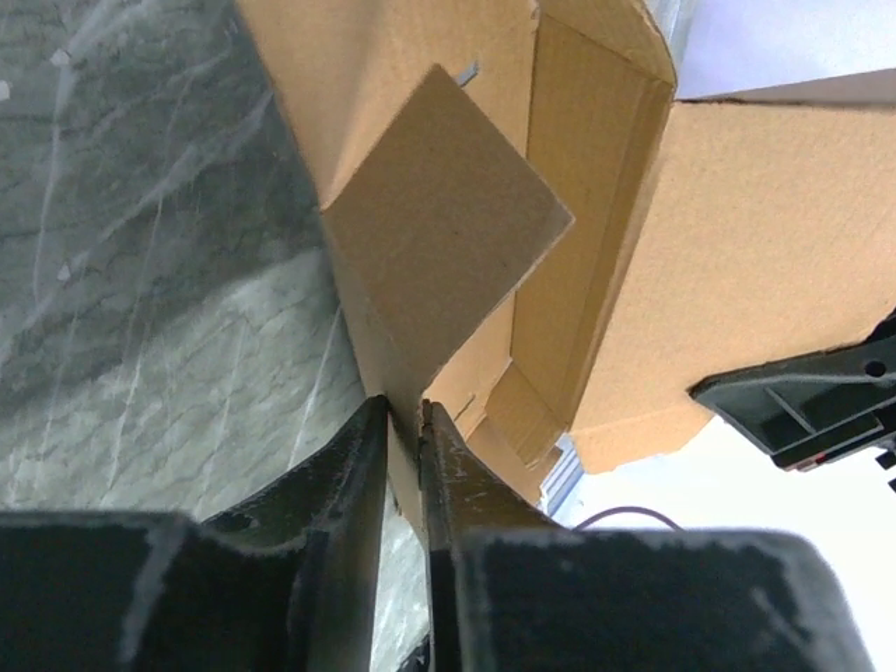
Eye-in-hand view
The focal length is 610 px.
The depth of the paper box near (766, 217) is 182 millimetres.
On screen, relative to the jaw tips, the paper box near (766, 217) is higher.
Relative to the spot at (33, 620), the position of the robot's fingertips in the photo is higher.
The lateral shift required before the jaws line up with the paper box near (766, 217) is 108 millimetres right.
